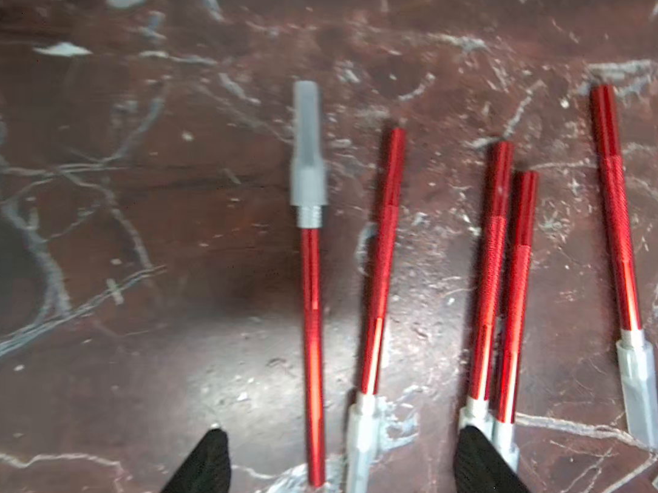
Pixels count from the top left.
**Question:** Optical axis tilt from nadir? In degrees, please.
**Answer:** 12

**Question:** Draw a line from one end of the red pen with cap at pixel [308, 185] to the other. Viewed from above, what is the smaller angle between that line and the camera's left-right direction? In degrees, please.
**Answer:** 90

